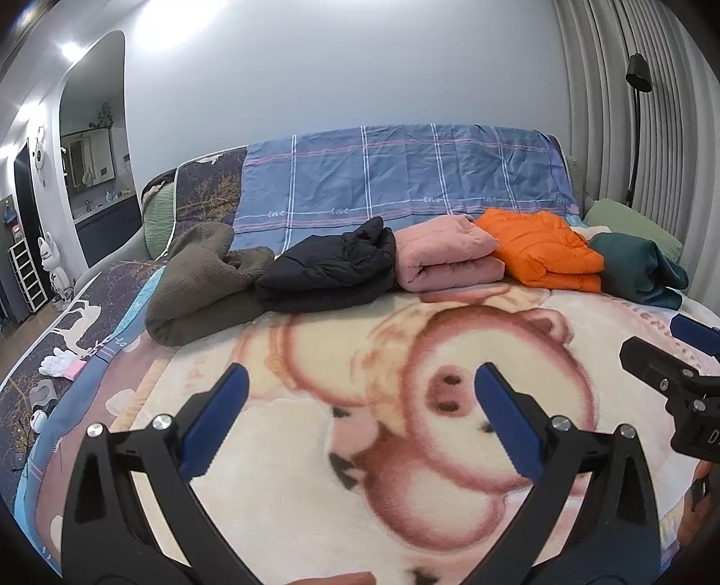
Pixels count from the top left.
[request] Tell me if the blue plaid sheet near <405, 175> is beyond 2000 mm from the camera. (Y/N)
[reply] N
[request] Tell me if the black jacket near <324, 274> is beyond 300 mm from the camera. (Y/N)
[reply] Y
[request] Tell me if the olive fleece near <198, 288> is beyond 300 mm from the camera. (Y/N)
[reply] Y
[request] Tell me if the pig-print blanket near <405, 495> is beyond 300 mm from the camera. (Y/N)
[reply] N
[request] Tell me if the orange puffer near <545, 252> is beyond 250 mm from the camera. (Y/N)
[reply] Y
